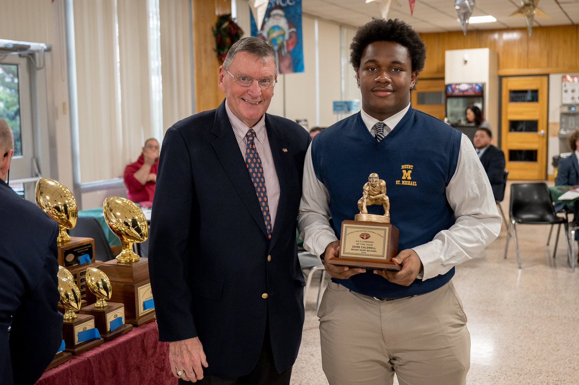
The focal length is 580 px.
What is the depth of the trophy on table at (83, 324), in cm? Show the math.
Edges: (59, 266), (92, 348)
Actual size ≈ 31.9 cm
Size in the image = sqrt((92 - 59)^2 + (348 - 266)^2) = 88 px
Depth = focal length * actual size / size in the image = 580 * 31.9 / 88 = 210.2 cm
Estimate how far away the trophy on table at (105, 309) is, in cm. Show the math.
Edges: (87, 268), (125, 333)
Actual size ≈ 29.1 cm
Size in the image = sqrt((125 - 87)^2 + (333 - 268)^2) = 75 px
Depth = focal length * actual size / size in the image = 580 * 29.1 / 75 = 225.0 cm
